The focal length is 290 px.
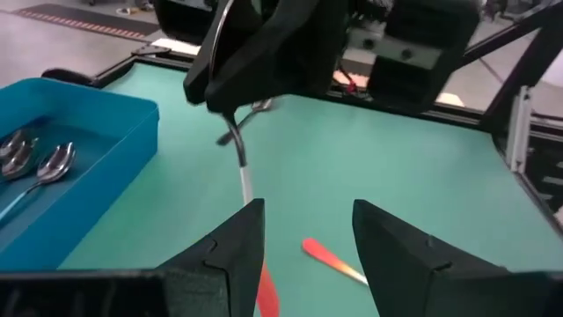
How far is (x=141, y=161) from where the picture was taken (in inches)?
13.86

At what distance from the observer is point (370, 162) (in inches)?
17.08

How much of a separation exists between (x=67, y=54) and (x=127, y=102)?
2.829 m

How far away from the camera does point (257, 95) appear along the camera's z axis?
128mm

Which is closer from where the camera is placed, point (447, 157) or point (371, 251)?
point (371, 251)

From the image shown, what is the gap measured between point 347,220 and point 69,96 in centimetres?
40.3

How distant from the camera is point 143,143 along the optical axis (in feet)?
1.136

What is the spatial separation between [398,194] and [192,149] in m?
0.294

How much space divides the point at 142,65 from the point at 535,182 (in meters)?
0.848

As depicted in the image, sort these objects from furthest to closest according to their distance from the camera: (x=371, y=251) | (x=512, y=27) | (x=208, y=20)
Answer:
(x=512, y=27), (x=208, y=20), (x=371, y=251)

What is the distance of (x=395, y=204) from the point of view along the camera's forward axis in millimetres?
373

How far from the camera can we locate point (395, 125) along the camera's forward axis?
20.77 inches

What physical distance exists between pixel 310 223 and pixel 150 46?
554 mm

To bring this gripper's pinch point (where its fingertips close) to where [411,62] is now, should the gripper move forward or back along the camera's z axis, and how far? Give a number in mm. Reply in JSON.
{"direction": "forward", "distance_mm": 40}

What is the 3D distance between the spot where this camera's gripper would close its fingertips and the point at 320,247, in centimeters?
21.3

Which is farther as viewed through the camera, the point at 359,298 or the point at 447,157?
the point at 447,157

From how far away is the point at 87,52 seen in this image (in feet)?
8.360

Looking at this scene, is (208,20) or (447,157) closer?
(208,20)

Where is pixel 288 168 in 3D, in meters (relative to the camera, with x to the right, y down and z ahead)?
(0.007, 0.010, 0.399)

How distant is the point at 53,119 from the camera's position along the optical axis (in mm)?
404

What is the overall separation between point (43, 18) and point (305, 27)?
13.468ft

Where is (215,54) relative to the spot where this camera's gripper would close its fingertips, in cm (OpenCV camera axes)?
(-3.9, -6.4, 0.9)

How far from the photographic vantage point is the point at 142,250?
27.9cm

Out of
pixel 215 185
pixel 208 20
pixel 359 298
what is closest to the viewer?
pixel 208 20

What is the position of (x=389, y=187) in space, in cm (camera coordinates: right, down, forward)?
(14.7, 3.7, 39.6)

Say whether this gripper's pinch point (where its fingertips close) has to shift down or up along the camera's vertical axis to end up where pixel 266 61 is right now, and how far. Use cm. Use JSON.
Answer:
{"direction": "up", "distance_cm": 6.2}

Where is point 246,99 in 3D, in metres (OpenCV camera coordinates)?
(-0.016, -0.027, 0.125)
